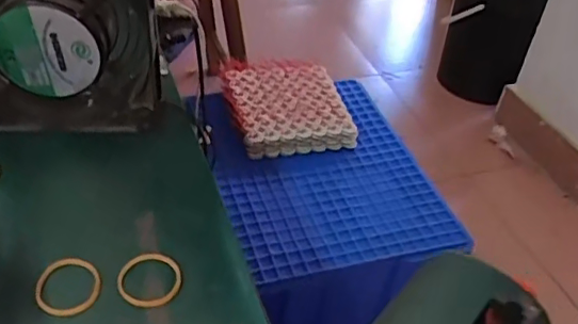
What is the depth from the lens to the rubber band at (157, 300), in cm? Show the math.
Opposite edges: (116, 280), (182, 280)
Physical size parallel to the image plane ~ 3.4 cm
Apparent size = 182 - 116 = 66 px
Focal length ~ 600 px
Depth = focal length * physical size / apparent size = 600 * 3.4 / 66 = 30.9 cm
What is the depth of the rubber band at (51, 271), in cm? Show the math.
Opposite edges: (35, 286), (101, 286)
Physical size parallel to the image plane ~ 3.3 cm
Apparent size = 101 - 35 = 66 px
Depth = focal length * physical size / apparent size = 600 * 3.3 / 66 = 30.0 cm
